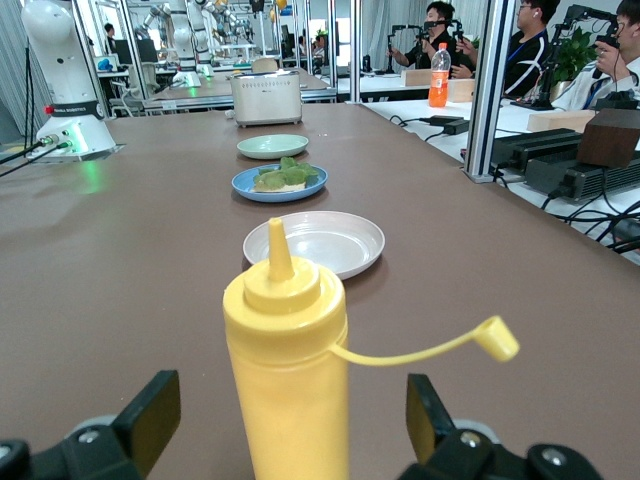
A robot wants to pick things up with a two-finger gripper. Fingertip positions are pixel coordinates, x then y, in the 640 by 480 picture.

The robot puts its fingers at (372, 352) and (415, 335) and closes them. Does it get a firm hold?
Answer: No

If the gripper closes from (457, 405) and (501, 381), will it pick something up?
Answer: Yes

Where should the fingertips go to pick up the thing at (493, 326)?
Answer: [[446, 410], [508, 375]]

